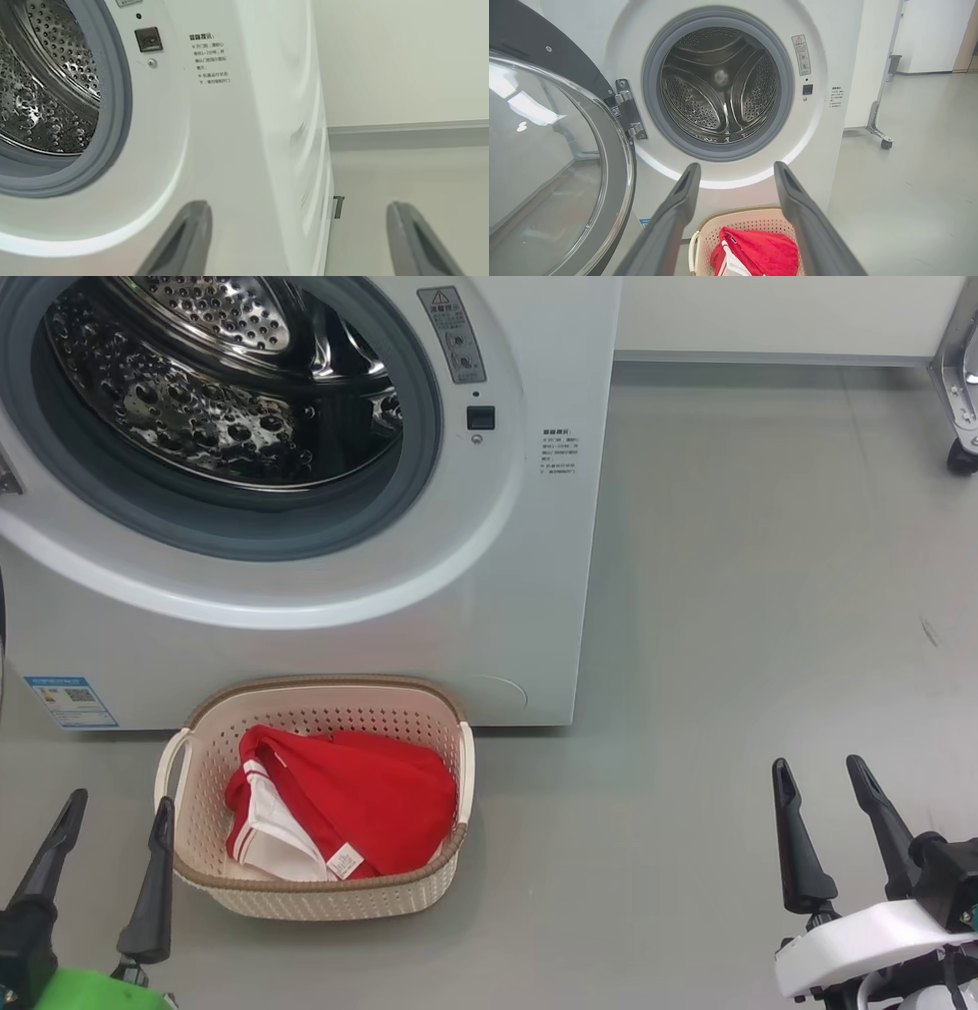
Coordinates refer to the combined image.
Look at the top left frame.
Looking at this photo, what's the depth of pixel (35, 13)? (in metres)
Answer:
0.803m
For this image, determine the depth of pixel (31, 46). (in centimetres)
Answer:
82.7cm
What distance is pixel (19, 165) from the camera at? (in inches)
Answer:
22.8in
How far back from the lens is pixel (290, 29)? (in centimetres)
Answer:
58.9cm
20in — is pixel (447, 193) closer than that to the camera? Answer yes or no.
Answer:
No
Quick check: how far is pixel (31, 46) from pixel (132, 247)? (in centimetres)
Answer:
48.0cm
